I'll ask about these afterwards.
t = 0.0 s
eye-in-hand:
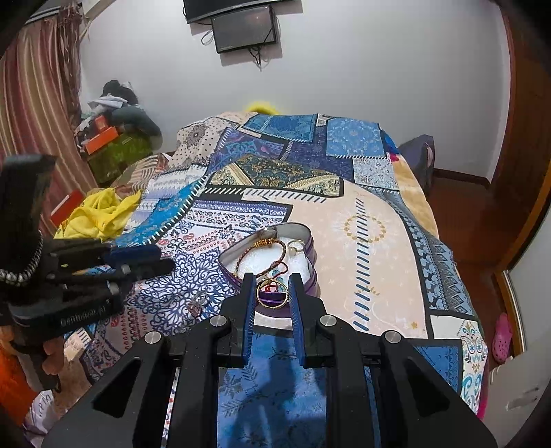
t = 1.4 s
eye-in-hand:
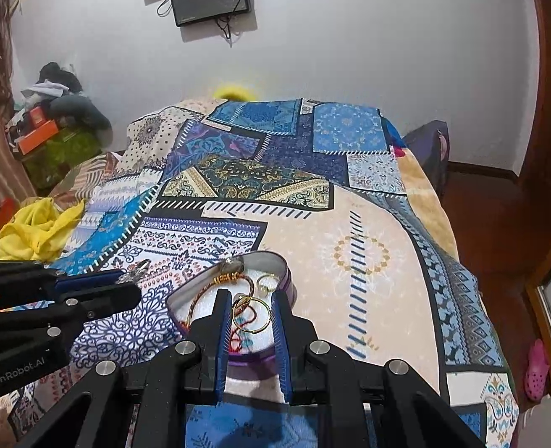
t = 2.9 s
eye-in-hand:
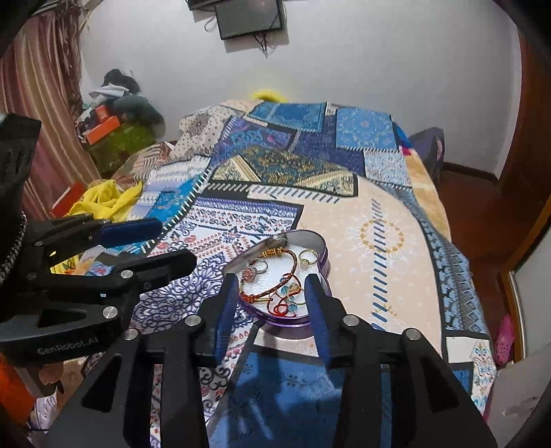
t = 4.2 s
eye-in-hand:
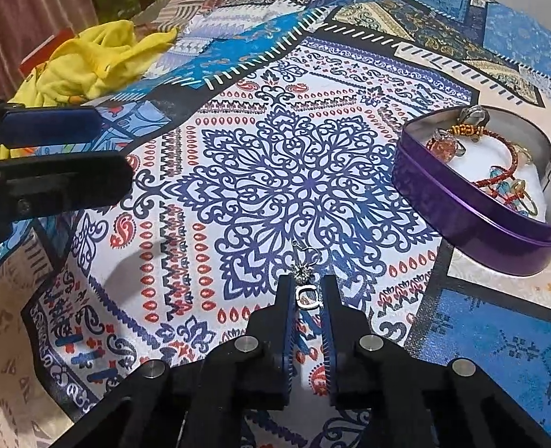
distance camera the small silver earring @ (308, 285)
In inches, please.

4.9 inches

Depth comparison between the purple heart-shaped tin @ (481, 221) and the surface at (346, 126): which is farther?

the surface at (346, 126)

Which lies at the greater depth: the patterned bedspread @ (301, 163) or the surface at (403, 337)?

the patterned bedspread @ (301, 163)

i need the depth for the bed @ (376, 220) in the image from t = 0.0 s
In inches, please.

10.0 inches

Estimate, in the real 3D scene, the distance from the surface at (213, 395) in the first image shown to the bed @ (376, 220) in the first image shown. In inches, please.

10.5 inches

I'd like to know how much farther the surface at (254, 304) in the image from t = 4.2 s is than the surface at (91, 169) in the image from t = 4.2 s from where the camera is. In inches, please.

1.7 inches

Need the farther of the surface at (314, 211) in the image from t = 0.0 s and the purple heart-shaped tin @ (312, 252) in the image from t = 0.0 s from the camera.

the surface at (314, 211) in the image from t = 0.0 s

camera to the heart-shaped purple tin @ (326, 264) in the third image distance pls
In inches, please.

7.3 inches

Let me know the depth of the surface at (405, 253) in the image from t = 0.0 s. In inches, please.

8.0 inches

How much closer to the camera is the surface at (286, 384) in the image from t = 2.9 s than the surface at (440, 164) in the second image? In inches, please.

39.3 inches

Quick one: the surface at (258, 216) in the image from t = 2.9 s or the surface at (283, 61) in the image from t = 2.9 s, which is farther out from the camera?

the surface at (283, 61) in the image from t = 2.9 s

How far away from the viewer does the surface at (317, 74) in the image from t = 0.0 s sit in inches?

42.5 inches

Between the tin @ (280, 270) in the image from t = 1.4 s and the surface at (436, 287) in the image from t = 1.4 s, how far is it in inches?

5.6 inches

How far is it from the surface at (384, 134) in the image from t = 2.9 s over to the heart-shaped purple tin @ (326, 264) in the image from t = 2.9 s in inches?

22.3 inches

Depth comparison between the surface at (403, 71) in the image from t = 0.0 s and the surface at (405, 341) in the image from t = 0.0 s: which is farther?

the surface at (403, 71) in the image from t = 0.0 s

